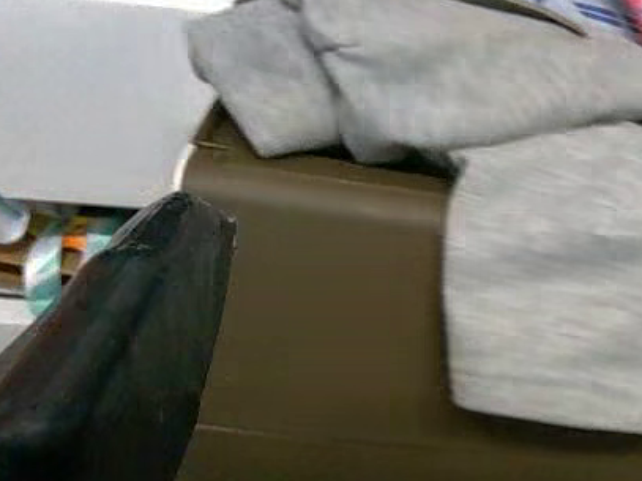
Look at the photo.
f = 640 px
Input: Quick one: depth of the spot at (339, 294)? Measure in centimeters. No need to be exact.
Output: Close to 27 centimeters.
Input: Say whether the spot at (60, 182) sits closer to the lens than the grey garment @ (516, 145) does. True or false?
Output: False.
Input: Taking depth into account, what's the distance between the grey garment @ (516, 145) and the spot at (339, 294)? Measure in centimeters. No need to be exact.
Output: It comes to 9 centimeters.
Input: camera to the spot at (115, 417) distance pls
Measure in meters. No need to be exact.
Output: Looks like 0.07 meters.
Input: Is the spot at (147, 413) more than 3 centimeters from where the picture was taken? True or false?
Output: True.
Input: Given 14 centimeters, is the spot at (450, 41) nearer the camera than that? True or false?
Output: False.
